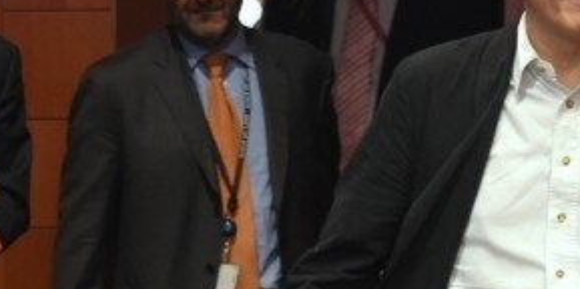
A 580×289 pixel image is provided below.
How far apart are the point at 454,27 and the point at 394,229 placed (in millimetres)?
2607

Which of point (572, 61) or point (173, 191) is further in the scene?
point (173, 191)

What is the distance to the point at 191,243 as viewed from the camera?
16.1 ft

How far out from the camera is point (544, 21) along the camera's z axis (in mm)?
3313

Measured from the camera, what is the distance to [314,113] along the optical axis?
16.8 ft

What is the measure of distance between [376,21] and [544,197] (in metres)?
2.66

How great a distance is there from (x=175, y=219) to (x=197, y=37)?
42 cm

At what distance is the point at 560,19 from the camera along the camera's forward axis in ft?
10.7

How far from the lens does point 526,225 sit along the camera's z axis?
323cm

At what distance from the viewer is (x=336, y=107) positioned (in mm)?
5716

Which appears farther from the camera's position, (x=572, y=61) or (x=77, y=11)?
(x=77, y=11)

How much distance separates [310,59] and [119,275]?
0.66 metres

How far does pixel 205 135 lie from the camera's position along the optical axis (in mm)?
4952

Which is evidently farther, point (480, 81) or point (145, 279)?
point (145, 279)

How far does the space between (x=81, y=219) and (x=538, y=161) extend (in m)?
1.86

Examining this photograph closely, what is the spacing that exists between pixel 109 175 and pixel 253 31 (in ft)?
1.62

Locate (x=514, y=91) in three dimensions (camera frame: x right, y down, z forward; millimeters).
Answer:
(324, -77, 3316)

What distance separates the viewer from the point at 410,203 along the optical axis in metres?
3.34

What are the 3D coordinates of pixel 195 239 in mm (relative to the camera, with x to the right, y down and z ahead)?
(-201, 203, 4911)

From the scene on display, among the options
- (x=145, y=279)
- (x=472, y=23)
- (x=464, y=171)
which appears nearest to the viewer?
(x=464, y=171)

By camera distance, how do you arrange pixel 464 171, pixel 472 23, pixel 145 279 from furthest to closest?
pixel 472 23, pixel 145 279, pixel 464 171

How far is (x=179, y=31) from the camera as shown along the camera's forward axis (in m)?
5.08

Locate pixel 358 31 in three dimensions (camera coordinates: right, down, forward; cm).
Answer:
(17, -29, 585)
